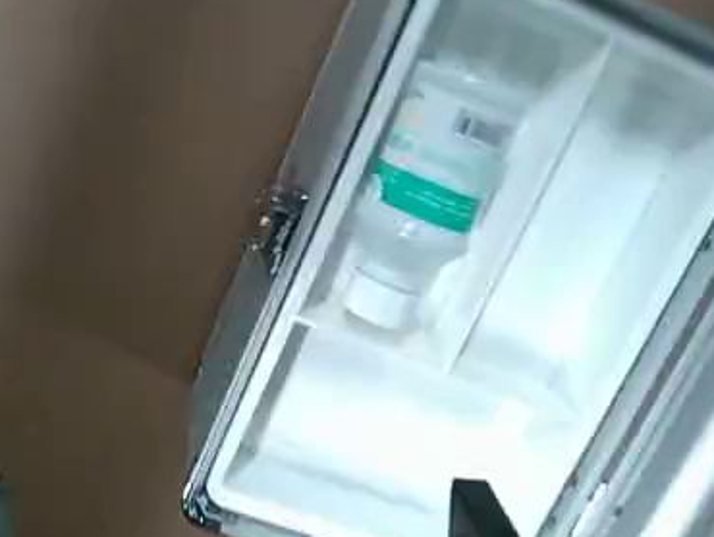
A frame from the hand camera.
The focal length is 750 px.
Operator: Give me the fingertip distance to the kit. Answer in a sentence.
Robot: The gap between the jaw tips and the kit is about 20.8cm.
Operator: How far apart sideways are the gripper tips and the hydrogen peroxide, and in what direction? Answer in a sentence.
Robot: The side-to-side move that centers the gripper on the hydrogen peroxide is 6.0cm right.
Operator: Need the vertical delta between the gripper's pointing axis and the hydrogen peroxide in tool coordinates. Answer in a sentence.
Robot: In the wrist camera image, the vertical offset of the hydrogen peroxide from the gripper's pointing line is 5.7cm up.
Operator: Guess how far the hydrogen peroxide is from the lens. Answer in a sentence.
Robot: In this image, the depth of the hydrogen peroxide is roughly 26.6cm.
